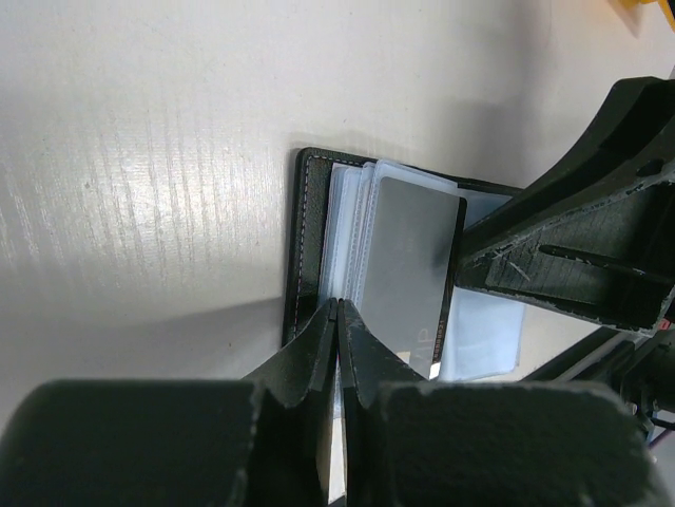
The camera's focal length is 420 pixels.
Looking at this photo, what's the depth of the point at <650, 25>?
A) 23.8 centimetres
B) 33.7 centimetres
B)
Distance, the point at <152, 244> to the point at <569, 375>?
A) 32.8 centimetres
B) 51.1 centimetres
A)
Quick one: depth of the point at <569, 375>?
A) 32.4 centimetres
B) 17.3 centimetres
A)
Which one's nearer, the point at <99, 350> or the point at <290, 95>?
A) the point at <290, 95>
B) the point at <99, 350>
B)
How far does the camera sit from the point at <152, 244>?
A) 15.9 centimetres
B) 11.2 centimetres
B)
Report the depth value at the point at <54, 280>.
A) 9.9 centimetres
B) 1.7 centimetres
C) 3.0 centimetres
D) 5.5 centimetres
A)
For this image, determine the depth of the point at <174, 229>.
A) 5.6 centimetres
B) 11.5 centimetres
B)
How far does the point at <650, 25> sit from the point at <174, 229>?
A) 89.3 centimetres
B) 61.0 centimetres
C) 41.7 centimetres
C)
